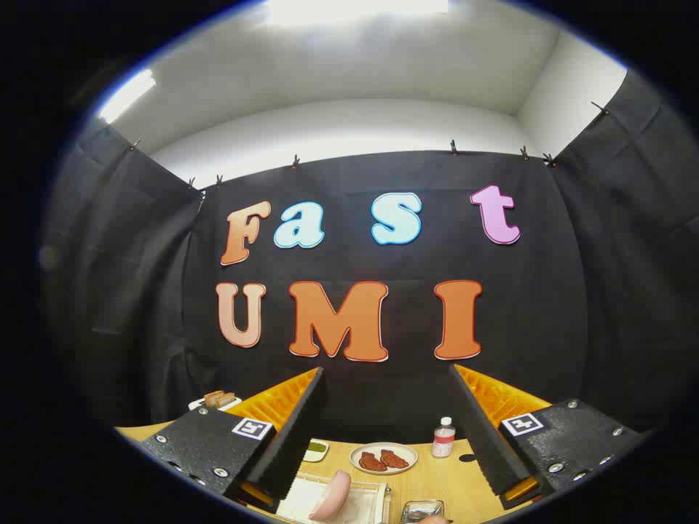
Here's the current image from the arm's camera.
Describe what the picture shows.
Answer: A fisheye view shows two black and orange gripper fingers above a wooden table with plates, food items and a small bottle, with a black curtain bearing large letters behind it.
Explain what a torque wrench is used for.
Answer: A torque wrench is used to tighten a bolt or nut to a specific torque.
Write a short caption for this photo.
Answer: A gripper reaches over a table of food in front of a black curtain decorated with colorful letters.
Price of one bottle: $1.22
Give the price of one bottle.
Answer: $1.22
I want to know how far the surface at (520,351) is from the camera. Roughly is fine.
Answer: 57 centimeters
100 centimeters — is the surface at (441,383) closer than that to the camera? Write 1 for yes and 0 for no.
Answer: 1
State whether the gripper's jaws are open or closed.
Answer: Open
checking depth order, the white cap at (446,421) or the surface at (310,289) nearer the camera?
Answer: the white cap at (446,421)
